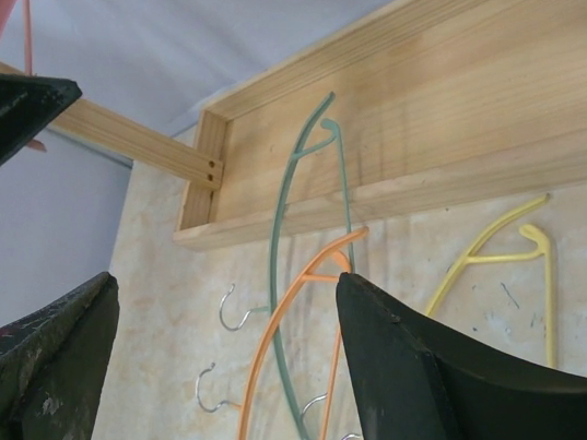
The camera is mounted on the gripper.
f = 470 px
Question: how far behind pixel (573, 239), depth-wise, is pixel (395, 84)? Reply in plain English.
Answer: Something like 171 mm.

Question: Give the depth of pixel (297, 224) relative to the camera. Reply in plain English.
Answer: Close to 545 mm.

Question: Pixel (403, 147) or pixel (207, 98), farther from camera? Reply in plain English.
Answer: Pixel (207, 98), it's more distant.

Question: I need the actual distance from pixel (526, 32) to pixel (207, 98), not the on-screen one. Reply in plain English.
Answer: Around 545 mm.

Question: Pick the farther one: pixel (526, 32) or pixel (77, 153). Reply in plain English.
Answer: Pixel (77, 153), I'd say.

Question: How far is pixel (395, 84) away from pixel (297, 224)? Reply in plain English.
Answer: About 194 mm apart.

